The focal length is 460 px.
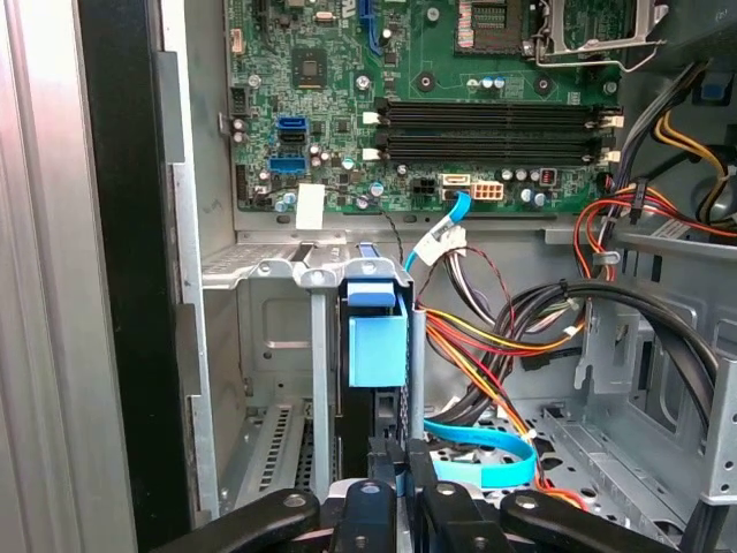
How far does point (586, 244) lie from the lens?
11.97 inches

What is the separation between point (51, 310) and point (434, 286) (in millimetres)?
227

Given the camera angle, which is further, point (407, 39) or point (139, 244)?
point (407, 39)

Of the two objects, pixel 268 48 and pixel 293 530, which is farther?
pixel 268 48

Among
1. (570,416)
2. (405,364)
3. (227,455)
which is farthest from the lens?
(570,416)

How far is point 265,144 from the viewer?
0.279m

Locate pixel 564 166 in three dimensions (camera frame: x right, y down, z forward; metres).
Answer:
(0.128, -0.076, 0.295)

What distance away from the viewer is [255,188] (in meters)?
0.282

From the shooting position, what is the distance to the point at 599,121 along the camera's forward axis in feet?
0.910

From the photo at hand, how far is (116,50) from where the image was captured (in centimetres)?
12.6

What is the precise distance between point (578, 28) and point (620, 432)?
0.255 meters

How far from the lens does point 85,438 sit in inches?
5.75

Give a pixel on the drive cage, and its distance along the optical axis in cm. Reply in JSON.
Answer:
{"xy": [267, 273], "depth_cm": 15.6}

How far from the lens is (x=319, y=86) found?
0.900 feet

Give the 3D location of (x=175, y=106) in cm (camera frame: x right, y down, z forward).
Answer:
(-5.7, -5.2, 13.5)

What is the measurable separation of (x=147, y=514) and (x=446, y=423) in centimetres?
16.2

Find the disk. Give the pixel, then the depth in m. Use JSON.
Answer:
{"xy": [379, 334], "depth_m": 0.163}

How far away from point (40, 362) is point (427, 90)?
24.3 centimetres

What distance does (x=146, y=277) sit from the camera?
0.452ft
